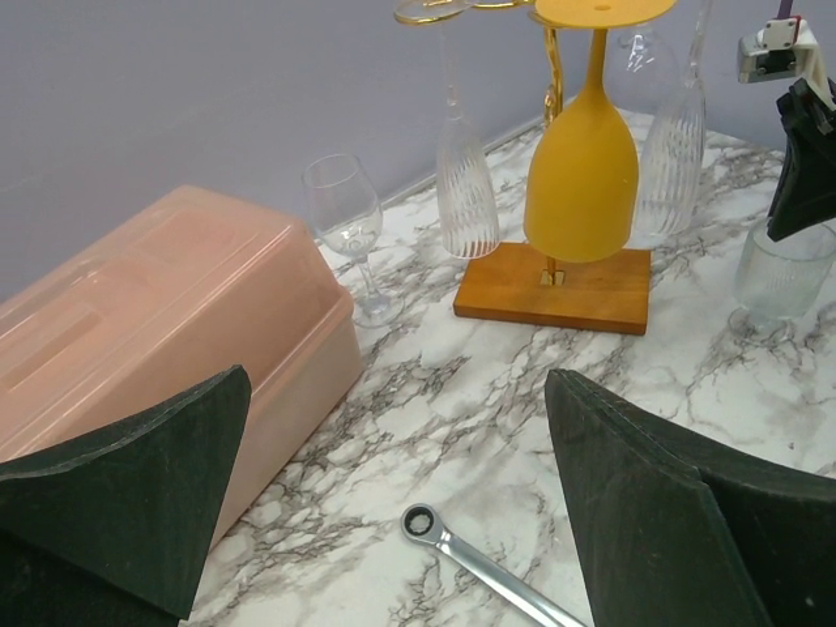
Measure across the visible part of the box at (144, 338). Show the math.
Real span: about 28.7 cm
Endpoints: (24, 291), (329, 410)
Span in pixels = sqrt((329 - 24)^2 + (410 - 291)^2) = 327 px
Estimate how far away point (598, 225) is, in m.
0.36
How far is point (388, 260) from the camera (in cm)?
71.2
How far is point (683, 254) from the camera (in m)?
0.61
